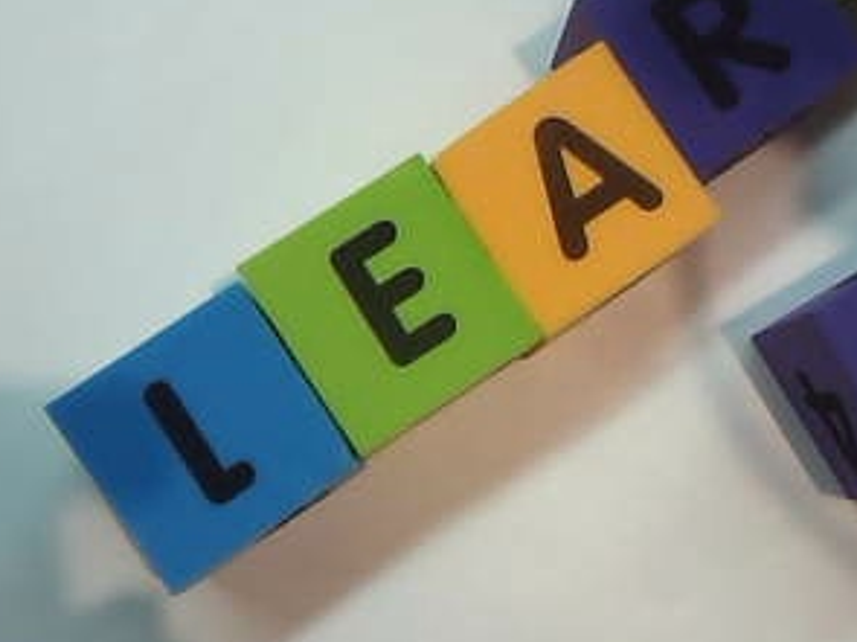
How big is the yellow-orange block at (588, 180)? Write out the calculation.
Physical span: about 4.8 cm
Edge pixels: (489, 248), (664, 129)
Span in pixels = sqrt((664 - 489)^2 + (248 - 129)^2) = 212 px
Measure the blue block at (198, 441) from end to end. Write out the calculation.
Physical span: about 4.9 cm
Edge pixels: (110, 501), (301, 373)
Span in pixels = sqrt((301 - 110)^2 + (501 - 373)^2) = 230 px
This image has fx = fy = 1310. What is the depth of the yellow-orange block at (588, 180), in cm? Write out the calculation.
Distance = focal length * physical span / span in pixels = 1310 * 4.8 / 212 = 29.7 cm
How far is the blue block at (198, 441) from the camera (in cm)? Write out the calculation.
Distance = focal length * physical span / span in pixels = 1310 * 4.9 / 230 = 27.9 cm
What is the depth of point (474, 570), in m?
0.341
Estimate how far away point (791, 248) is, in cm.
35.2
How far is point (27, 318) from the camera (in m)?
0.335
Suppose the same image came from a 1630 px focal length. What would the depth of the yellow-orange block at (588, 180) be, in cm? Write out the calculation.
Distance = focal length * physical span / span in pixels = 1630 * 4.8 / 212 = 36.9 cm
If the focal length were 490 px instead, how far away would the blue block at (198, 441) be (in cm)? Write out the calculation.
Distance = focal length * physical span / span in pixels = 490 * 4.9 / 230 = 10.4 cm
